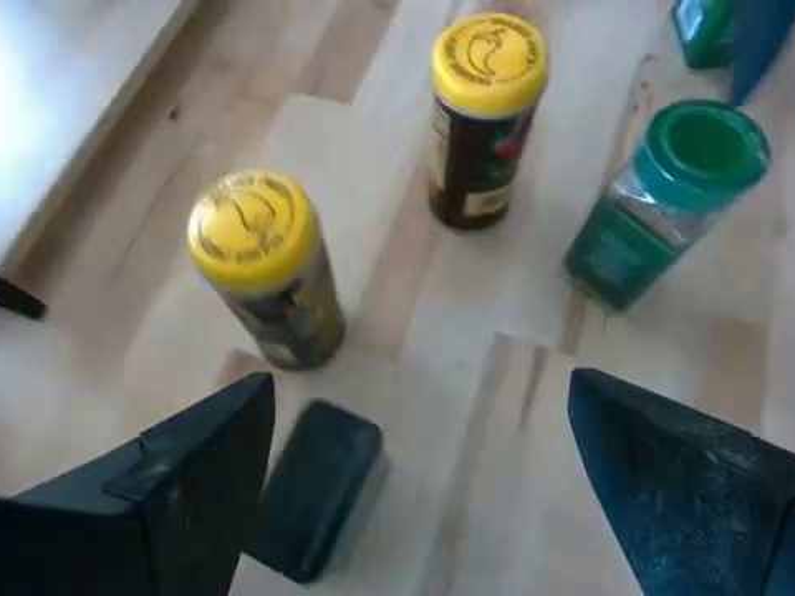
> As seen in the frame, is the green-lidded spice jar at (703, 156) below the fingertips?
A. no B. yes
A. no
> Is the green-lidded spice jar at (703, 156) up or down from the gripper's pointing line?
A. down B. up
B. up
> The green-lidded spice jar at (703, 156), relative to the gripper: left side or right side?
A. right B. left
A. right
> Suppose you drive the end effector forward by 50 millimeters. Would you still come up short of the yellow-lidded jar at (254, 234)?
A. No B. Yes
B. Yes
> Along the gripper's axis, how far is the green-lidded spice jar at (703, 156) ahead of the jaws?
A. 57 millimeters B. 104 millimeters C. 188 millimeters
B. 104 millimeters
